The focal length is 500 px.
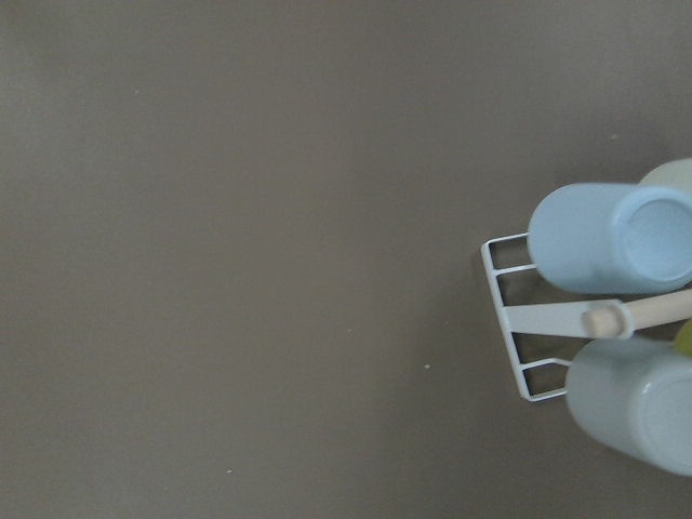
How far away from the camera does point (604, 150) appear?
0.429 meters

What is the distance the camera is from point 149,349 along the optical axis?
1.335ft

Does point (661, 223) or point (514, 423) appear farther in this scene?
point (514, 423)

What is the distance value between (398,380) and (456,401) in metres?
0.050

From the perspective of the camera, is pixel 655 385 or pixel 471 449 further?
pixel 471 449

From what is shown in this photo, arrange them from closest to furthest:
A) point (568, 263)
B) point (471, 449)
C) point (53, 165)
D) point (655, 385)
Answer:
point (655, 385), point (568, 263), point (471, 449), point (53, 165)

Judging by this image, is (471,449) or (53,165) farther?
(53,165)

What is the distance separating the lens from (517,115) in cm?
43.3

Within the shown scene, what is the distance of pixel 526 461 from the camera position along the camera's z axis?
39.8 cm

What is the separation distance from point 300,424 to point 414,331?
0.118 metres

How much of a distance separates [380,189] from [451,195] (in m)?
0.060

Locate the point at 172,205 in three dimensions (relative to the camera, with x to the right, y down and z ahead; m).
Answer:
(-0.146, -0.047, 0.421)

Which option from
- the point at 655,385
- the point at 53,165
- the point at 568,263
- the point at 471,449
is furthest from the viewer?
the point at 53,165

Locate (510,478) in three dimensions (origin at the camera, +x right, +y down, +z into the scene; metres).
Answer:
(0.130, 0.171, 0.397)

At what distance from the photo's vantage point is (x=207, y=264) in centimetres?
41.6

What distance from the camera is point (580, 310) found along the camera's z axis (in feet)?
0.842

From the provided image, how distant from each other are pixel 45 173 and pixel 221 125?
0.153 m

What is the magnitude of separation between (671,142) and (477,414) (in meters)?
0.287

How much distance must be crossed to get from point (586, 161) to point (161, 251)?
36.6cm

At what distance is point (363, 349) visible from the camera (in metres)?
0.408

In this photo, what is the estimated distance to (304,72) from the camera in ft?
1.433

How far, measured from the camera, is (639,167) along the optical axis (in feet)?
1.404

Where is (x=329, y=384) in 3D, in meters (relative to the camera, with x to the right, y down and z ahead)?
(-0.014, 0.098, 0.404)
